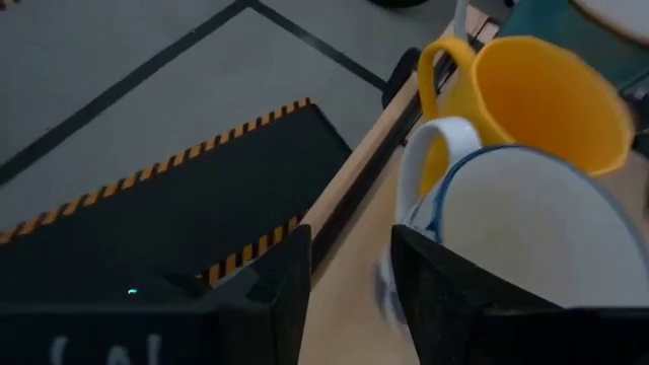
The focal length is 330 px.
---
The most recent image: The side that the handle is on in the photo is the right.
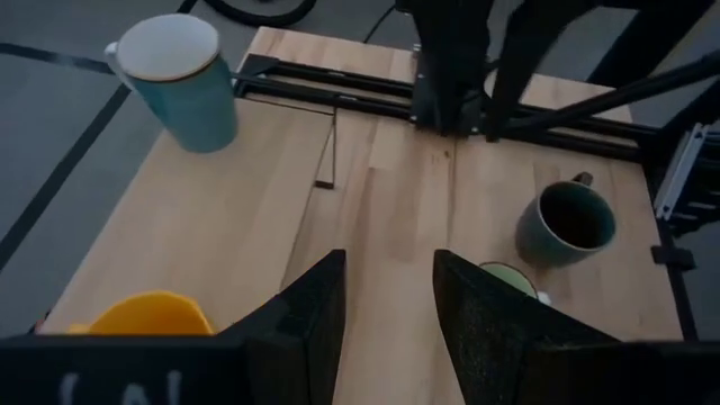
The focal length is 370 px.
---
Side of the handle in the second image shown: left.
